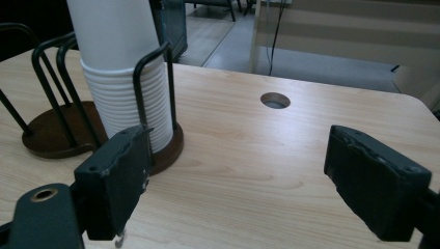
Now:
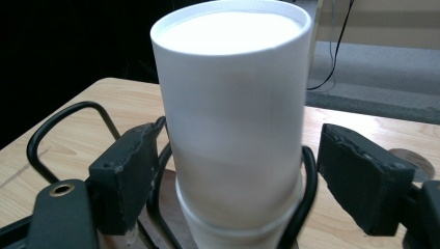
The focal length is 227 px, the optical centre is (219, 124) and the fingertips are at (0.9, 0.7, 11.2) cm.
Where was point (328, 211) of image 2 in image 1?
[213, 123]
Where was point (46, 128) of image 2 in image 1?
out of view
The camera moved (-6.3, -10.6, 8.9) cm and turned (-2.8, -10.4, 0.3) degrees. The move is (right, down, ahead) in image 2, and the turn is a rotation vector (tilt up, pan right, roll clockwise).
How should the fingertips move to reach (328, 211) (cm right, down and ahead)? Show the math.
Match in image 1: (213, 123)
Lens distortion: small
With the camera's turn undone = (213, 123) rotated by (2.8, 10.4, -0.3) degrees = (254, 112)
Disparity in y = 112 - 211 = -99 px
Pixels from centre = 112 - 124 = -12 px
Depth = (focal length * move down - pixels from centre * move ahead) / disparity = (227 * (-10.6) - (-12) * 8.9) / (-99) = (-2406.2 - (-106.8)) / (-99) = -2299.4 / (-99) = 23.2 cm
Right of the camera: about 11.3 cm
Down from the camera: about 9.0 cm
From the fingertips = (right, down, depth) - fingertips = (11.3, 9.0, 23.2) - (0.9, 0.7, 11.2) = (10.4, 8.3, 12.0) cm
If I closed now, would that point be between the fingertips? no
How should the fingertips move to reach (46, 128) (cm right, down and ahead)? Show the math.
Match in image 1: out of view, so can't triangulate
Depth by eye: about 17.1 cm
Right of the camera: about -13.2 cm
Down from the camera: about 0.3 cm
From the fingertips = (right, down, depth) - fingertips = (-13.2, 0.3, 17.1) - (0.9, 0.7, 11.2) = (-14.1, -0.4, 5.9) cm
If I closed now, would that point be between the fingertips? no
